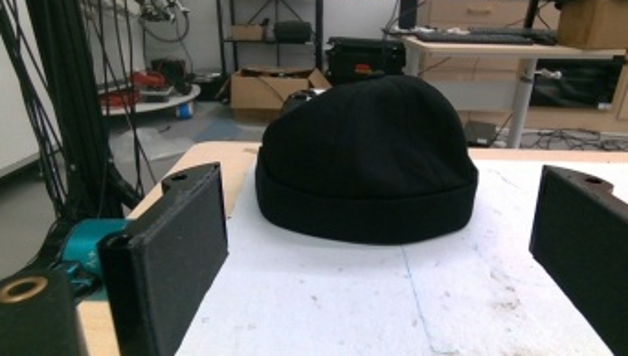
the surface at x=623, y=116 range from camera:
247.9 centimeters
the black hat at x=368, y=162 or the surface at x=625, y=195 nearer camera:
The black hat at x=368, y=162
